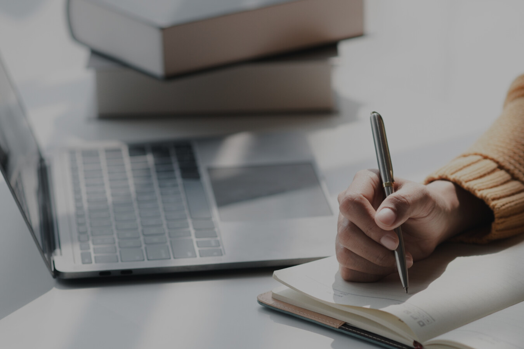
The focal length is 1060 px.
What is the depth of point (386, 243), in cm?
69.0
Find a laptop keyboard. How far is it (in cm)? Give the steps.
Pixel: (141, 205)
Endpoints: (73, 188), (214, 223)
Span in pixels = sqrt((214 - 73)^2 + (223 - 188)^2) = 145 px
Physical span: about 12.3 cm
Depth = focal length * physical span / span in pixels = 1060 * 12.3 / 145 = 89.9 cm
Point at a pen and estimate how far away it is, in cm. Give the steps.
Pixel: (388, 188)
Endpoints: (375, 112), (406, 291)
Span in pixels = sqrt((406 - 375)^2 + (291 - 112)^2) = 182 px
Physical span: about 12.4 cm
Depth = focal length * physical span / span in pixels = 1060 * 12.4 / 182 = 72.2 cm
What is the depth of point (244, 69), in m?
1.164
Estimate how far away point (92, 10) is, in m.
1.138
